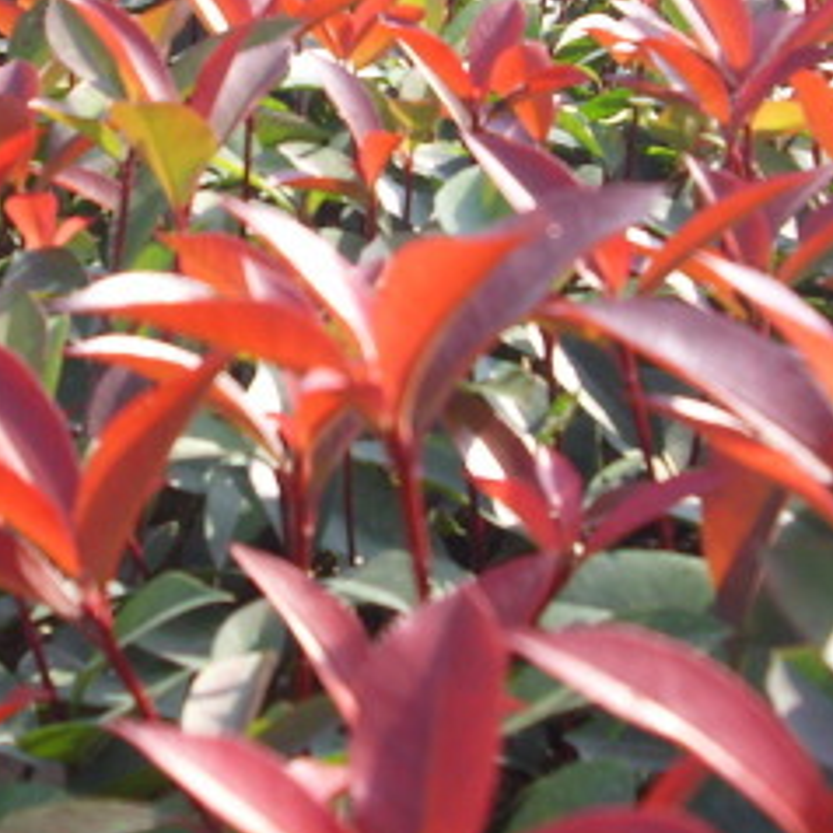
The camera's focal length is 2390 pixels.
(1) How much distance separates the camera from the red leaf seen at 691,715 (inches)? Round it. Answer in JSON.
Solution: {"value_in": 22}
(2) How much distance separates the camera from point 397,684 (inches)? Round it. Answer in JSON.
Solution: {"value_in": 22}
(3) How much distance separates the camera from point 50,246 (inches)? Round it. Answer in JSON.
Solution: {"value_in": 24}
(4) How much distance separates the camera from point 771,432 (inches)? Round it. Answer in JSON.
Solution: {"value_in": 22}
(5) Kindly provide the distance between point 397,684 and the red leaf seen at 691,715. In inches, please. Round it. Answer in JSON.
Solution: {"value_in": 3}
